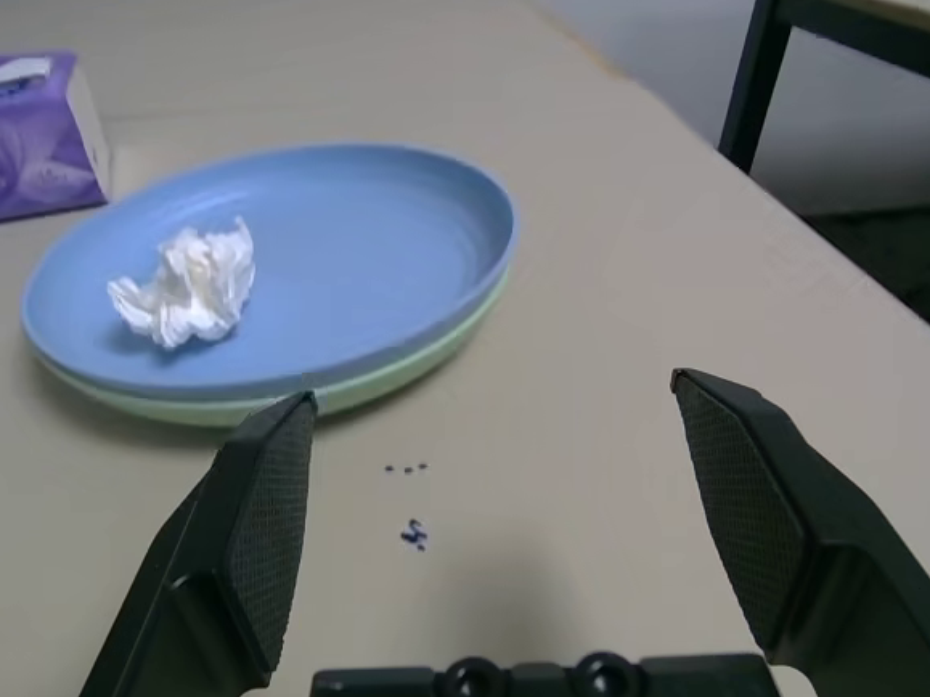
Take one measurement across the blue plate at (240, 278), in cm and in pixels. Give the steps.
Physical span ≈ 20.5 cm
Edge pixels: (23, 317), (514, 231)
Apparent span = √((514 - 23)² + (317 - 231)²) = 498 px
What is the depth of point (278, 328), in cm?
28.1
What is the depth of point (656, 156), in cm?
44.3
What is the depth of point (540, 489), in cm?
22.8
